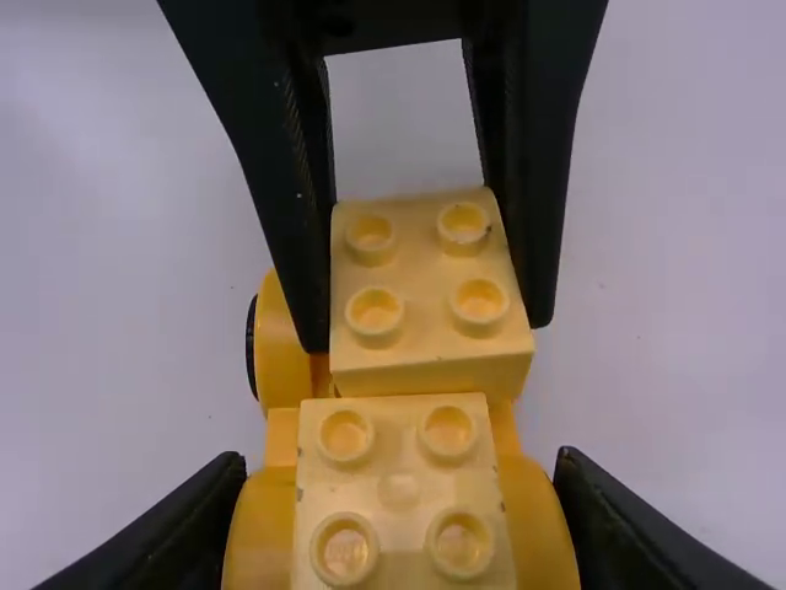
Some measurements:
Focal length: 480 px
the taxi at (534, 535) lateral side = Right.
